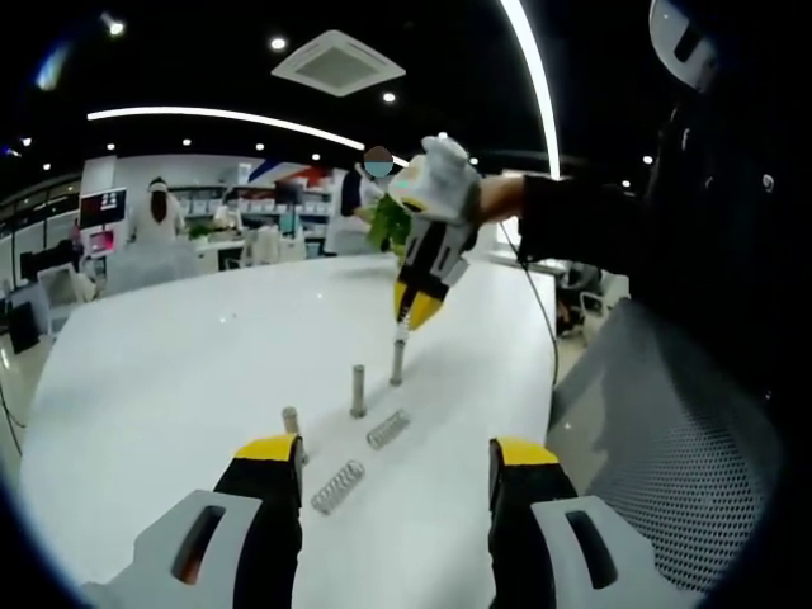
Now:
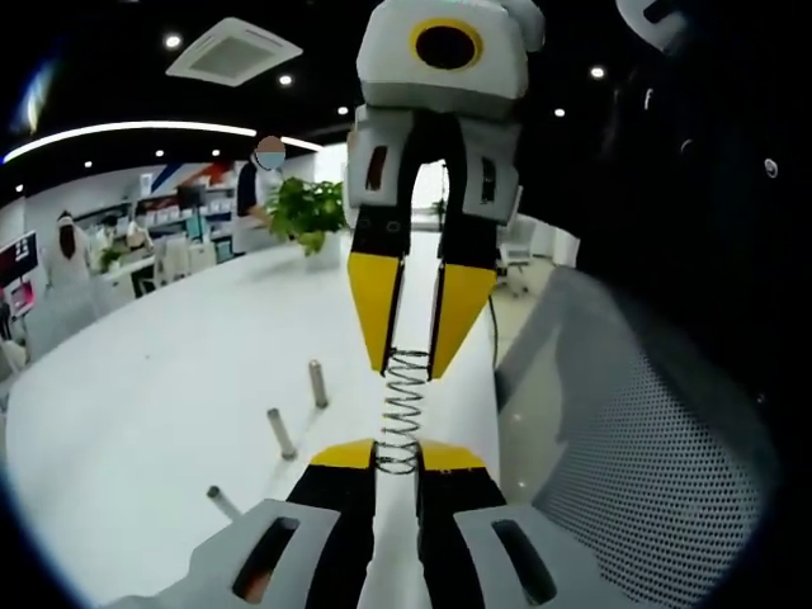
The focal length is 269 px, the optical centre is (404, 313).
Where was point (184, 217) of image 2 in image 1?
[278, 212]
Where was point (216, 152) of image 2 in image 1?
[316, 157]
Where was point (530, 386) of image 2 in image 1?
[581, 403]
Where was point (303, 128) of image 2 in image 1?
[404, 148]
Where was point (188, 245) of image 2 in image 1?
[279, 237]
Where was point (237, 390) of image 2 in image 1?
[319, 358]
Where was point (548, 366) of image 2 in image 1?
[599, 385]
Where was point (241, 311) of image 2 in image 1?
[330, 301]
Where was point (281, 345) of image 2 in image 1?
[365, 334]
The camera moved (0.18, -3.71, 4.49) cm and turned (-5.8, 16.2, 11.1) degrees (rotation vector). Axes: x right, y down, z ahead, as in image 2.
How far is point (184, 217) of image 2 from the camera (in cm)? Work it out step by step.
Same point in image 1: (278, 212)
Lens distortion: too large to triangulate
Estimated depth ≈ 304.3 cm
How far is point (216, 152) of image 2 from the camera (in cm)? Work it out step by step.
Same point in image 1: (316, 157)
Lens distortion: too large to triangulate
Estimated depth ≈ 340.0 cm
